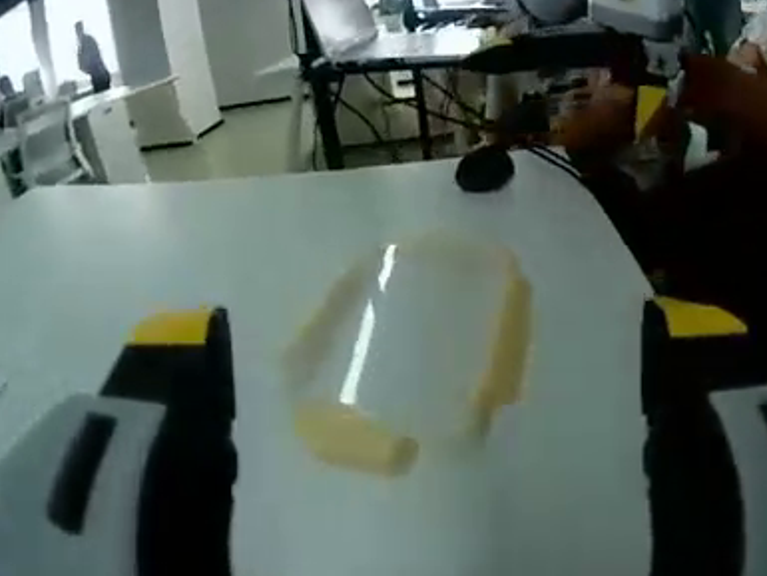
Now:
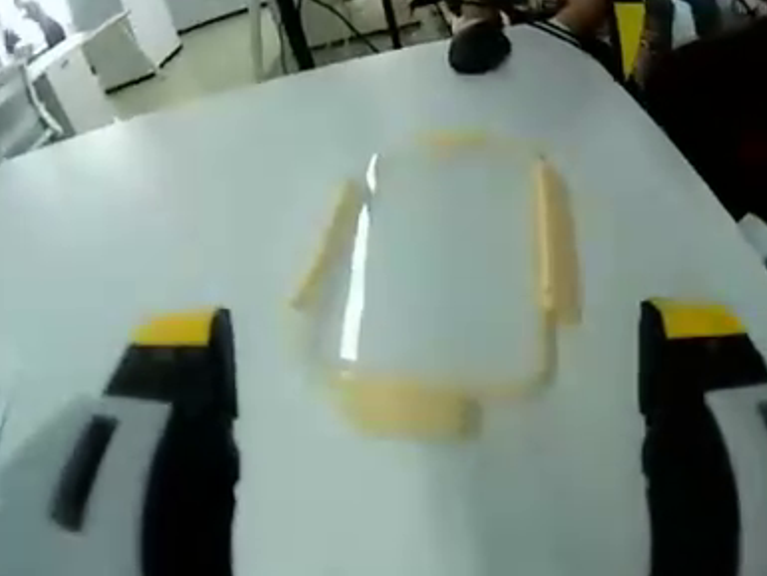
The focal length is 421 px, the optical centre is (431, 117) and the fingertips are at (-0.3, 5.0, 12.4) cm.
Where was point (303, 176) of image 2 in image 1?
[309, 259]
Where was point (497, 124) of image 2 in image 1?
[487, 238]
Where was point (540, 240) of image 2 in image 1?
[497, 335]
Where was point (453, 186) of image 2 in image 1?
[438, 284]
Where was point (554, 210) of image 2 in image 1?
[515, 313]
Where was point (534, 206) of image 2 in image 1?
[501, 308]
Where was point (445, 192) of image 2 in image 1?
[430, 288]
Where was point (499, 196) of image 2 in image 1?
[474, 297]
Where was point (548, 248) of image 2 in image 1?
[501, 341]
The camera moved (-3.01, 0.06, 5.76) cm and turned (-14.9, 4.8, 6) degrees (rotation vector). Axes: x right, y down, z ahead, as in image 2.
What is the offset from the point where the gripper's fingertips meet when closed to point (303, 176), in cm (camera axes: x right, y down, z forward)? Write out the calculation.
Match in image 1: (309, 259)
Lens distortion: too large to triangulate
Depth by eye ≈ 34.9 cm
Right of the camera ≈ -11.0 cm
Down from the camera ≈ 5.1 cm
From the fingertips = (right, down, depth) − fingertips = (-11.0, 5.1, 34.9) − (-0.3, 5.0, 12.4) = (-10.7, 0.1, 22.5) cm
Between the fingers? no
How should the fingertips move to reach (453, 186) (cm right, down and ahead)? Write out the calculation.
Match in image 1: (438, 284)
Lens distortion: small
With the camera's turn undone = (438, 284) rotated by (14.9, -4.8, -6) degrees = (414, 167)
Shift in x = 414 − 453 = -39 px
Pixels from centre = 414 − 431 = -17 px
Depth = (focal length × move right − pixels from centre × move ahead) ÷ shift = (421 × (-3.01) − (-17) × 5.76) ÷ (-39) = (-1267.21 − (-97.92)) ÷ (-39) = -1169.29 ÷ (-39) = 30.0 cm
Right of the camera = (x − centre x) × depth ÷ focal length = (453 − 431) × 30.0 ÷ 421 = 1.6 cm
Down from the camera = (y − centre y) × depth ÷ focal length = (186 − 117) × 30.0 ÷ 421 = 4.9 cm
From the fingertips = (right, down, depth) − fingertips = (1.6, 4.9, 30.0) − (-0.3, 5.0, 12.4) = (1.9, -0.1, 17.6) cm
Between the fingers? no
